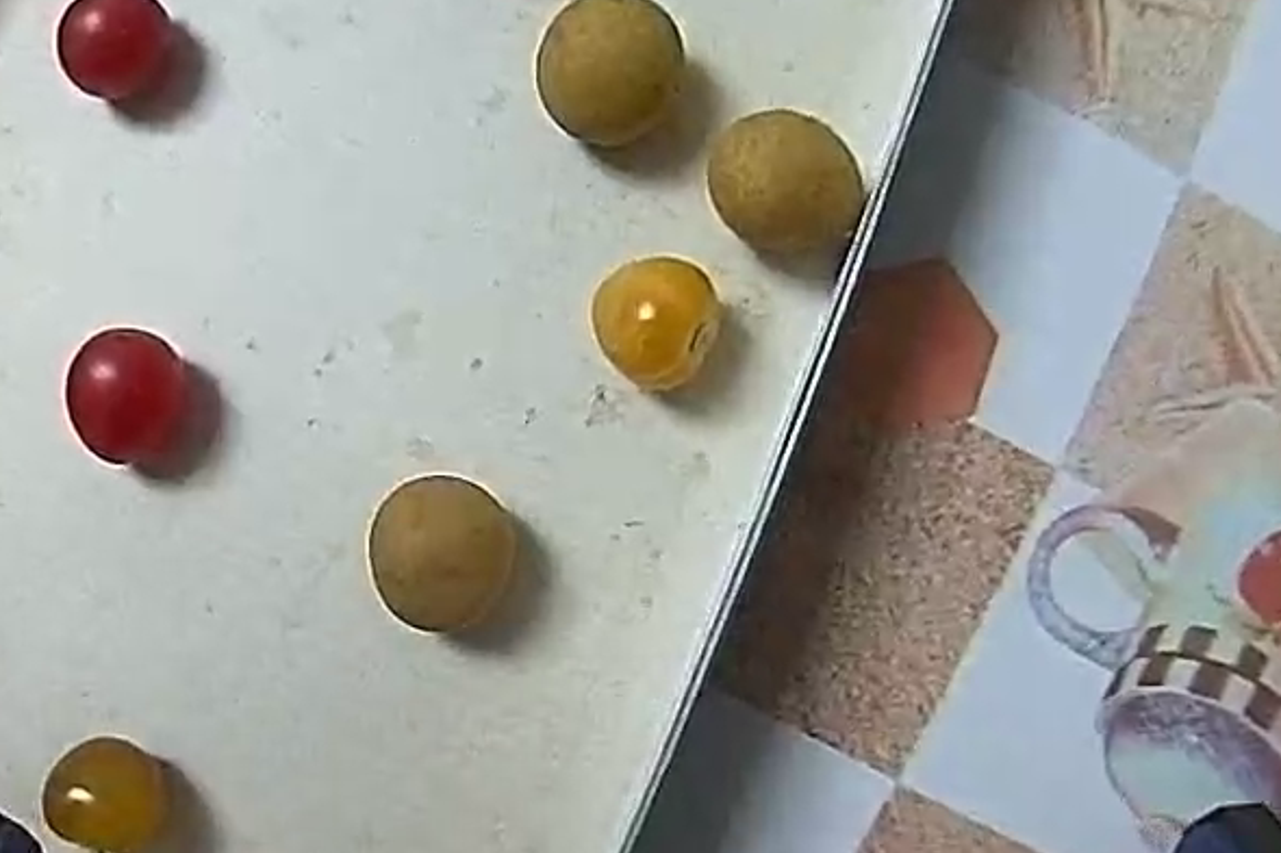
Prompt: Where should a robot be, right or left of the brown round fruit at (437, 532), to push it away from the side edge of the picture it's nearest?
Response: left

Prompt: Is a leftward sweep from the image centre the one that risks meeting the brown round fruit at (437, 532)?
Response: yes

